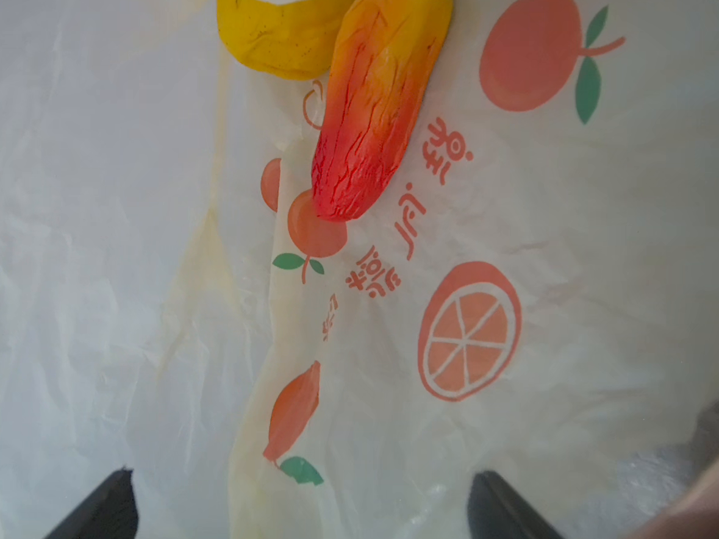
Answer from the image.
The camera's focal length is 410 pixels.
Q1. Which is more close to camera, the point at (x=416, y=286) or the point at (x=499, y=122)?
Options: the point at (x=499, y=122) | the point at (x=416, y=286)
A1. the point at (x=499, y=122)

Q2. Estimate the camera's range to the point at (x=377, y=264).
Options: 48 inches | 17 inches | 10 inches | 29 inches
A2. 10 inches

Q3. How far is the point at (x=519, y=230) from me, looking through this camera?
Options: 81 inches | 17 inches | 37 inches | 8 inches
A3. 8 inches

